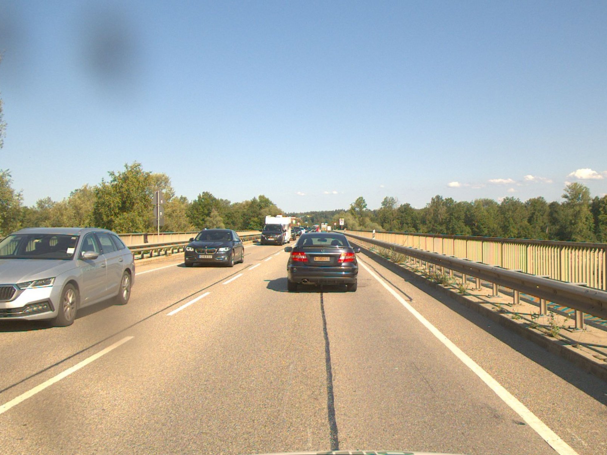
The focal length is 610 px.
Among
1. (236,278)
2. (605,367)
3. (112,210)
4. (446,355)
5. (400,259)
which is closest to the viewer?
(605,367)

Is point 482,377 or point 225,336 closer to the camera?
point 482,377

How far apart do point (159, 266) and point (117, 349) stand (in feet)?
61.4

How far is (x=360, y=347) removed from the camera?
26.7 feet

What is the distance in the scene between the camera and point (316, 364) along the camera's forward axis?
7.27m

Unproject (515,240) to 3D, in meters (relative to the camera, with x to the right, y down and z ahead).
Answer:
(4.97, 0.30, 14.17)

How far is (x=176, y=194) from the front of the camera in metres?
46.3

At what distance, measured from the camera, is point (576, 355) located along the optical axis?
6.78 metres

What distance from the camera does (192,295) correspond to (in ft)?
48.5

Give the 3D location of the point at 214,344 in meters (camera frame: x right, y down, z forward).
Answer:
(-1.21, 1.52, 8.40)

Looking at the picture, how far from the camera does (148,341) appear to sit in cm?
870

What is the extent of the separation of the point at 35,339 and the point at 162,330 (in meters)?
1.76

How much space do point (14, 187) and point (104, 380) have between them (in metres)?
31.4

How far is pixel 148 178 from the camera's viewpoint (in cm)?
4060

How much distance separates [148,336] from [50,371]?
2.23 meters

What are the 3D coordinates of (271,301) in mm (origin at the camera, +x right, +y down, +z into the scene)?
(-701, 1539, 13393)

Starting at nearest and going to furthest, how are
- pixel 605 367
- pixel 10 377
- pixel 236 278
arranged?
pixel 605 367, pixel 10 377, pixel 236 278

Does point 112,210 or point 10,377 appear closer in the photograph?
point 10,377

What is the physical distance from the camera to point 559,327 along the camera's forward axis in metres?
7.84

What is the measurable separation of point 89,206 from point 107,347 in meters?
42.5

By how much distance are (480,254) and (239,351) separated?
11.4 meters

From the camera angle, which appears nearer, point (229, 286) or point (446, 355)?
point (446, 355)

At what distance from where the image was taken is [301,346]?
27.3 feet
